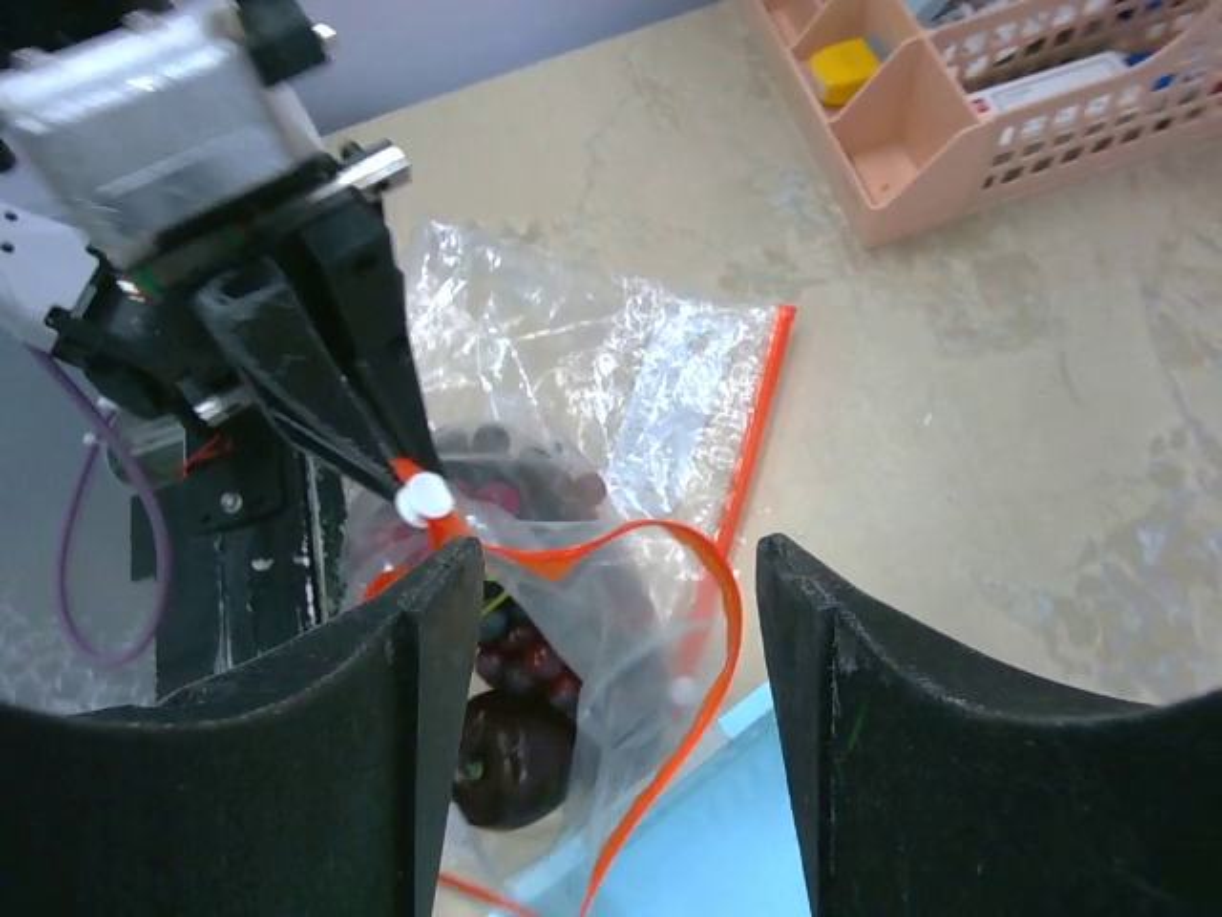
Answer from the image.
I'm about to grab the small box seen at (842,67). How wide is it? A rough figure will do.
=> Around 2 inches, I'd say.
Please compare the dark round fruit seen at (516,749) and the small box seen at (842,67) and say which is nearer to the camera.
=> The dark round fruit sits closer.
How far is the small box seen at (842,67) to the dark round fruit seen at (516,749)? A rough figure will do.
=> 19 inches
